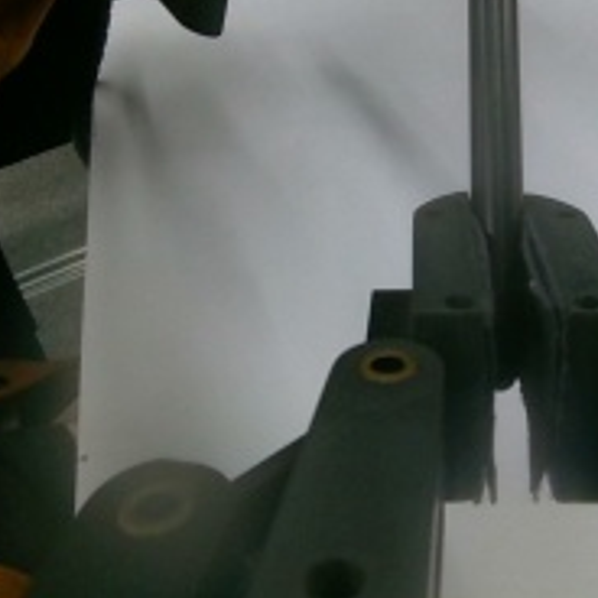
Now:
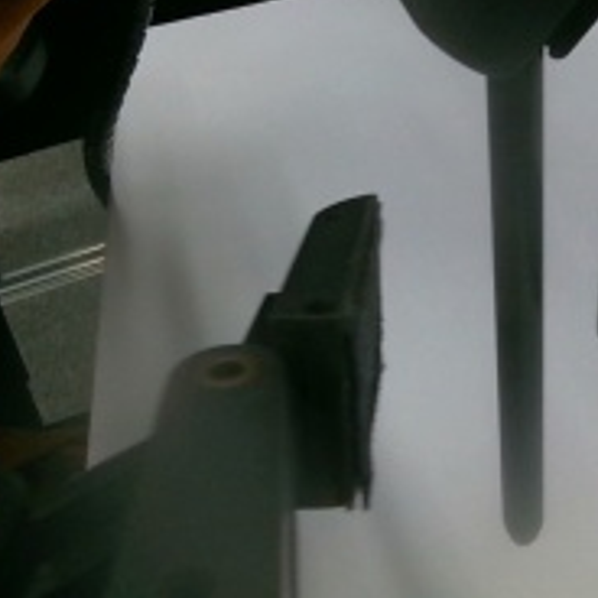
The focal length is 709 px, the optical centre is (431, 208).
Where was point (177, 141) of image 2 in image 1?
[150, 86]
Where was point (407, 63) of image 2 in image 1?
[355, 5]
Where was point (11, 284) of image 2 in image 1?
[18, 285]
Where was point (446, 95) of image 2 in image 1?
[389, 27]
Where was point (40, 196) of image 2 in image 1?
[40, 201]
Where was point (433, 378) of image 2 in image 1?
[371, 238]
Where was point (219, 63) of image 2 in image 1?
hidden
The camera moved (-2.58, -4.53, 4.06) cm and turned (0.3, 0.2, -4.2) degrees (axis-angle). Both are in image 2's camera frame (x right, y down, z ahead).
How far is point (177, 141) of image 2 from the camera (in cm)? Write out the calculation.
Same point in image 1: (150, 86)
Lens distortion: small
With the camera's turn undone = (150, 86) rotated by (-0.3, -0.2, 4.2) degrees = (157, 69)
Parallax in y = 69 - 141 = -72 px
Pixels from centre = 69 - 208 = -139 px
Depth = (focal length * move down - pixels from centre * move ahead) / parallax = (709 * (-4.53) - (-139) * 4.06) / (-72) = (-3211.77 - (-564.34)) / (-72) = -2647.43 / (-72) = 36.8 cm
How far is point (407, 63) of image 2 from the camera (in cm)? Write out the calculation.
Same point in image 1: (355, 5)
Lens distortion: small
With the camera's turn undone = (355, 5) rotated by (-0.3, -0.2, 4.2) degrees = (368, 4)
Parallax in y = 4 - 63 = -59 px
Pixels from centre = 4 - 208 = -204 px
Depth = (focal length * move down - pixels from centre * move ahead) / parallax = (709 * (-4.53) - (-204) * 4.06) / (-59) = (-3211.77 - (-828.24)) / (-59) = -2383.53 / (-59) = 40.4 cm
